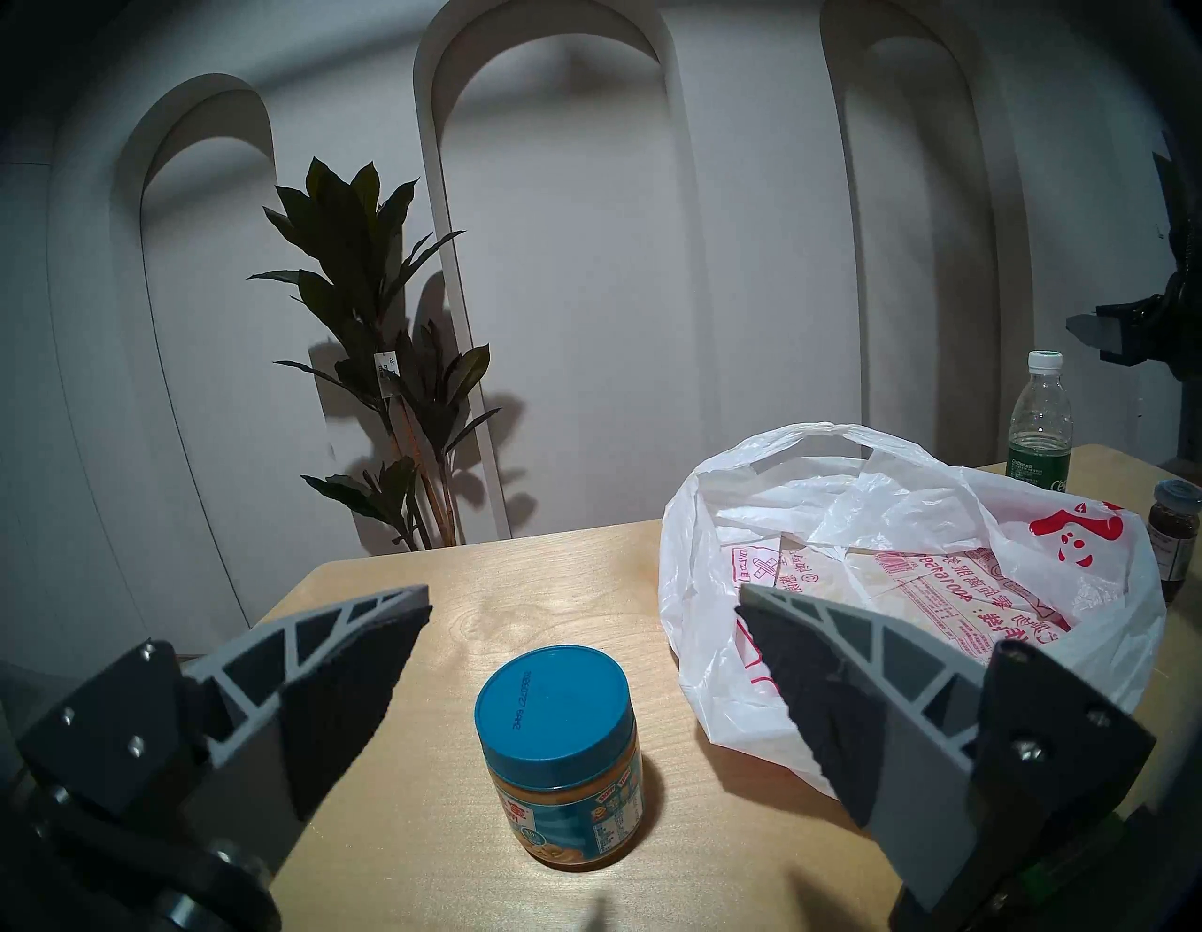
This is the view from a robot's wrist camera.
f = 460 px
- width of the jar near (557, 733) (centimetres): 6.7
- length of the jar near (557, 733) (centimetres): 10.6
- shallower of the bottle near (1041, 422) and the jar near (557, 733): jar
